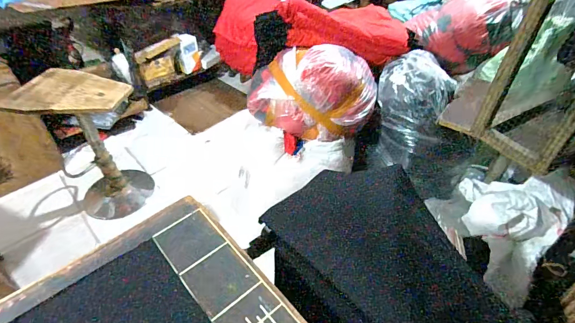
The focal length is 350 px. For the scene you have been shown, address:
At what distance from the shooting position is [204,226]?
65.1 cm

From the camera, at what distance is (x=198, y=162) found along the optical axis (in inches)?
88.52

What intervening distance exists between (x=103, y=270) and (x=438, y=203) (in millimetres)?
1160

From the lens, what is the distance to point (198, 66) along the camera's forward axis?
2.71 m

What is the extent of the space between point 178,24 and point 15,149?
1.27 meters

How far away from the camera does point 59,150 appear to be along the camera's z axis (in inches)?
83.84

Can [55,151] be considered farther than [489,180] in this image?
Yes

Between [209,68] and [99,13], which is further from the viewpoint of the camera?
[209,68]

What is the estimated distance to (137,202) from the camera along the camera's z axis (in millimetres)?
2009

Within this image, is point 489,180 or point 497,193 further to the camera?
point 489,180

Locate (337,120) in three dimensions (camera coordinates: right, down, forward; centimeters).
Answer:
(18.8, -15.2, 129.5)

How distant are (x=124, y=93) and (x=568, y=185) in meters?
1.75

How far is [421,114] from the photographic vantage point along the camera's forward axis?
120.6cm

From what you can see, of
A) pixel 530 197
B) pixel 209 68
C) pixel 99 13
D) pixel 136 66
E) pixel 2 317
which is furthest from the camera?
pixel 209 68

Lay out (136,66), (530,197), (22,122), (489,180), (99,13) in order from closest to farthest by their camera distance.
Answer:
(530,197) → (489,180) → (22,122) → (99,13) → (136,66)

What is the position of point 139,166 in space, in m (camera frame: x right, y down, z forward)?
(-0.921, 0.032, 2.161)

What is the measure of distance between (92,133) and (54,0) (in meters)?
0.83

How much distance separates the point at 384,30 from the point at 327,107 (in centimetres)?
47.7

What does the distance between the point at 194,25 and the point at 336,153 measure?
175.4 centimetres

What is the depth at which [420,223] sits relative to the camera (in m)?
0.75

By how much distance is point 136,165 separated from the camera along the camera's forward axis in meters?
2.15

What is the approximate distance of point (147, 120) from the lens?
2.47 m

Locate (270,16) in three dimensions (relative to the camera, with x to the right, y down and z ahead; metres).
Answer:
(-0.066, -0.564, 1.353)
